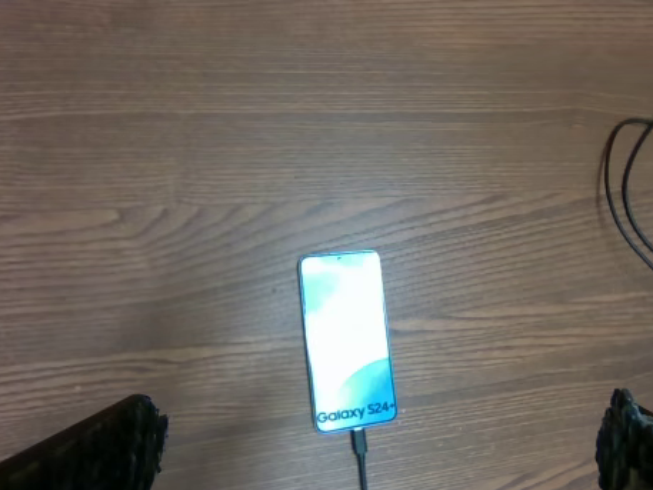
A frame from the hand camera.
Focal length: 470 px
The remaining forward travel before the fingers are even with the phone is 27.5 cm.
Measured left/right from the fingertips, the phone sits 3.8 cm left.
